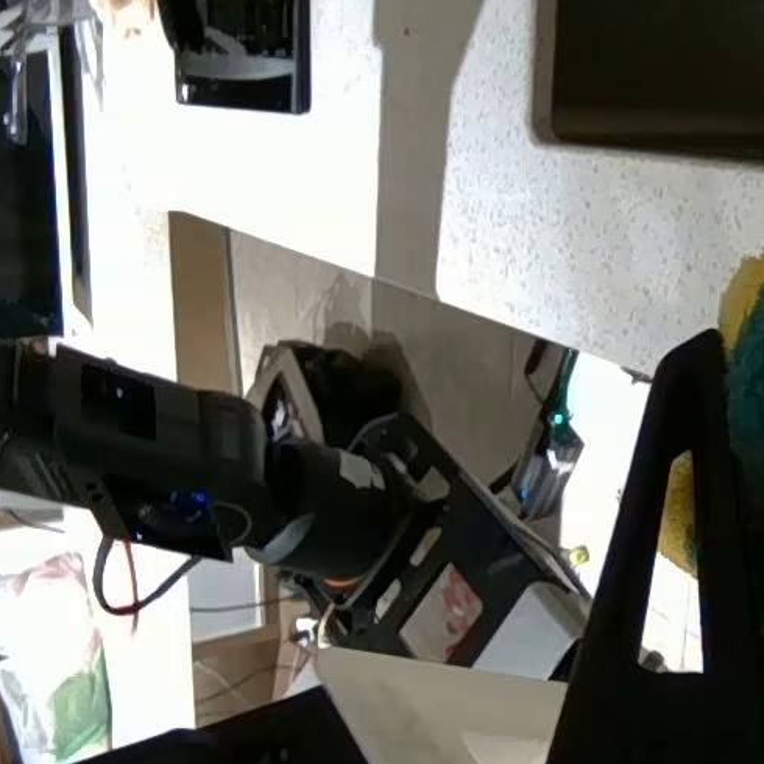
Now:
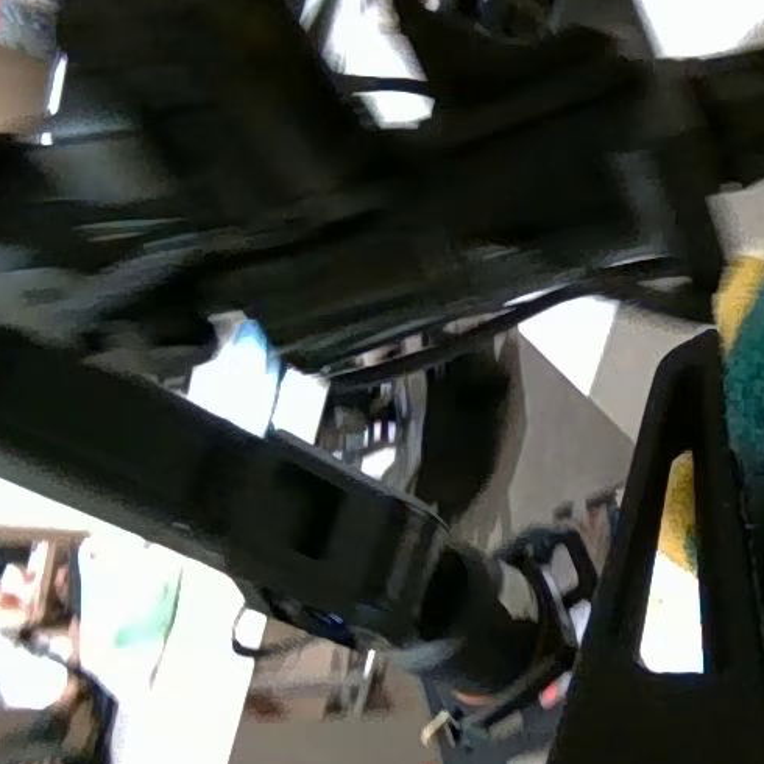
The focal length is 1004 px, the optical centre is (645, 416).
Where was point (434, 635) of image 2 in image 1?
[289, 514]
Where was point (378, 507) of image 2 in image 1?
[187, 395]
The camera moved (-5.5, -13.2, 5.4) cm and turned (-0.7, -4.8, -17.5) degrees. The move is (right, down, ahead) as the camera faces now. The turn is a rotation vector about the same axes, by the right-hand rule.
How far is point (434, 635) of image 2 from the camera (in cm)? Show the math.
Same point in image 1: (289, 514)
Lens distortion: small
Without the rotation = (289, 514) rotated by (0.7, 4.8, 17.5) degrees = (369, 403)
Disparity in y = 403 − 635 = -232 px
Pixels from centre = 403 − 416 = -13 px
Depth = (focal length × move down − pixels from centre × move ahead) / disparity = (1004 × (-13.2) − (-13) × 5.4) / (-232) = (-13252.8 − (-70.2)) / (-232) = -13182.6 / (-232) = 56.8 cm
